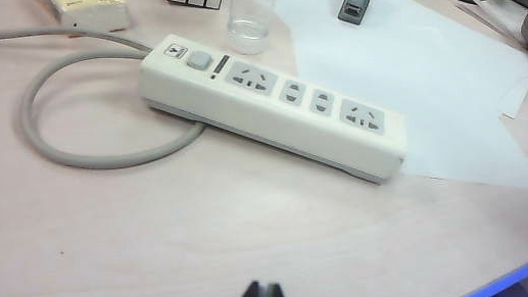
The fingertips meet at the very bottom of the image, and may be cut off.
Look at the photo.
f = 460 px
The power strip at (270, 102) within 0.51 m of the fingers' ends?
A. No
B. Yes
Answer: B. Yes
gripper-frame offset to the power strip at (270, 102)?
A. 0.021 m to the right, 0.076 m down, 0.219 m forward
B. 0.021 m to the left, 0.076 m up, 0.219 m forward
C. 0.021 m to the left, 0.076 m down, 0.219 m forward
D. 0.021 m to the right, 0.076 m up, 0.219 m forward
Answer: C. 0.021 m to the left, 0.076 m down, 0.219 m forward
